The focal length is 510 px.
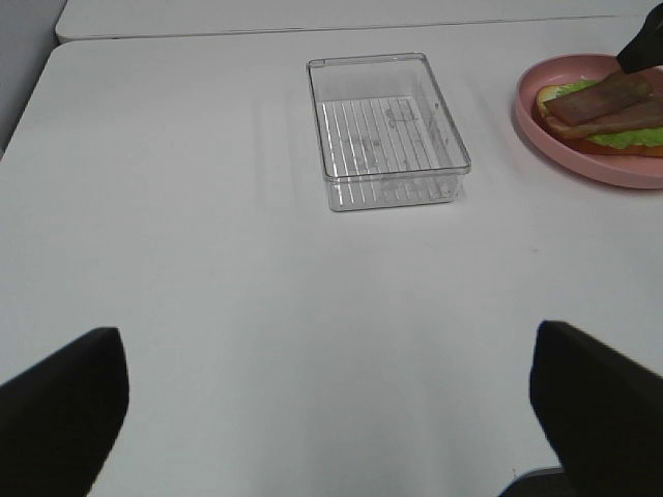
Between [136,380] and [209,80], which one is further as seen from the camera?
[209,80]

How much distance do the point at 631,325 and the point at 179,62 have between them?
0.563 meters

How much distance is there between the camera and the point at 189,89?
0.608m

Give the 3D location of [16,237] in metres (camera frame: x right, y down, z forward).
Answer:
(-0.279, 0.010, 0.460)

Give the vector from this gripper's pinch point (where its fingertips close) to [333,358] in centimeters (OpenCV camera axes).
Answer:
(0.3, 6.9, 26.5)

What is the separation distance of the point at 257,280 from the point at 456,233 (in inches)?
7.27

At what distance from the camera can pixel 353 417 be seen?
1.170 feet

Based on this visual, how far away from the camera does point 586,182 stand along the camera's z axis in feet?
1.676

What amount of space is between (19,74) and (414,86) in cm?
46.1

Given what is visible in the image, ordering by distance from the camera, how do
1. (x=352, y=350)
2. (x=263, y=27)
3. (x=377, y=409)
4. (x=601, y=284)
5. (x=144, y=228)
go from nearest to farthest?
(x=377, y=409), (x=352, y=350), (x=601, y=284), (x=144, y=228), (x=263, y=27)

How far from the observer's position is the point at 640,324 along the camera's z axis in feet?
1.334

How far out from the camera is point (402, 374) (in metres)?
0.378

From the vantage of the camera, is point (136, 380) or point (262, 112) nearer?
point (136, 380)

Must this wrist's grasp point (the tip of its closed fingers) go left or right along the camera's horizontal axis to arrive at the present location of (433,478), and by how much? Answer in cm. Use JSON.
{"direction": "right", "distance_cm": 6.7}

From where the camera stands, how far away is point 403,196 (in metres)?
0.482

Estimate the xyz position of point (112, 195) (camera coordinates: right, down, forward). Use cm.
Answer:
(-20.9, -3.0, 49.5)

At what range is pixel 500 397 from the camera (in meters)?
0.368

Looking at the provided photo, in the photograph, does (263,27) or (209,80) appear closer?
(209,80)

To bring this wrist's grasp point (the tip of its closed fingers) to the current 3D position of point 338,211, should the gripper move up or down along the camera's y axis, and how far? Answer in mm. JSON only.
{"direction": "up", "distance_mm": 45}

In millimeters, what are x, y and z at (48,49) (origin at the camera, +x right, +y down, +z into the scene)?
(-369, -232, 676)

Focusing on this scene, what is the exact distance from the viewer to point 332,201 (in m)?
0.486

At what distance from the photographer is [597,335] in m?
0.400

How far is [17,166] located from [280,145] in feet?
0.868

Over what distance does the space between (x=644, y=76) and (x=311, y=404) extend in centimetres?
52.8

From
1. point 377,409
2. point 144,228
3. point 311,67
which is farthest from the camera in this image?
point 311,67

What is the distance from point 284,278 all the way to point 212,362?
0.299 ft

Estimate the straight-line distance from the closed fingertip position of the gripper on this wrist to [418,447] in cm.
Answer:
25.9
